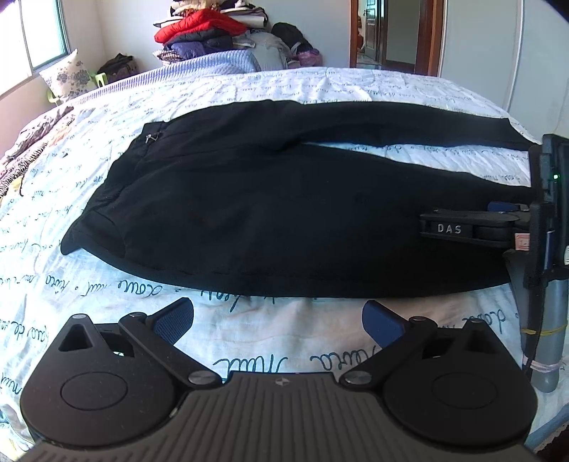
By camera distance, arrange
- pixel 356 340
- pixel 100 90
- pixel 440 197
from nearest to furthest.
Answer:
pixel 356 340, pixel 440 197, pixel 100 90

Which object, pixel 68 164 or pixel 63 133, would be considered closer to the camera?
pixel 68 164

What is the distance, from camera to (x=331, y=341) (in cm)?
18.2

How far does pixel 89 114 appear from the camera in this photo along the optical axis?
68.5 cm

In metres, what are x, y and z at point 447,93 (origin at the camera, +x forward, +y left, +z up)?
(0.566, -0.486, 0.417)

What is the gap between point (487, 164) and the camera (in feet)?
1.109

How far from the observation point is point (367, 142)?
36.9 cm

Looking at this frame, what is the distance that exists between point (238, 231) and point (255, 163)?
0.115 metres

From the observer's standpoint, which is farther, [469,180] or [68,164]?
[68,164]

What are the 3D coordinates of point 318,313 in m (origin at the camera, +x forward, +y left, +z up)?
(0.199, -0.030, -0.059)

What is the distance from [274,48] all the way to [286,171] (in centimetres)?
205.7

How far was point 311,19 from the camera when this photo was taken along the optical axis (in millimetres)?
1862

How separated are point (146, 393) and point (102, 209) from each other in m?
0.319

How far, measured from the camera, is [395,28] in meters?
2.690

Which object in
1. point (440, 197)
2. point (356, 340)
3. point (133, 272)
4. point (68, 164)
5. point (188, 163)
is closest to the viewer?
point (356, 340)

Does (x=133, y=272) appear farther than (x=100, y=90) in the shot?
No

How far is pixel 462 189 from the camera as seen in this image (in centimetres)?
28.2

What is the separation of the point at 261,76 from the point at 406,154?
19.65 inches

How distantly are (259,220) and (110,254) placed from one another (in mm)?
163

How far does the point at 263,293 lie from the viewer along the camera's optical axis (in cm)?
21.2

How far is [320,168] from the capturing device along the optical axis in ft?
1.039

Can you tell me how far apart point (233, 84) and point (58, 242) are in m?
0.572

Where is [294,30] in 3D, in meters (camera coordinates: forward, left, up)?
(1.903, -0.140, 1.933)
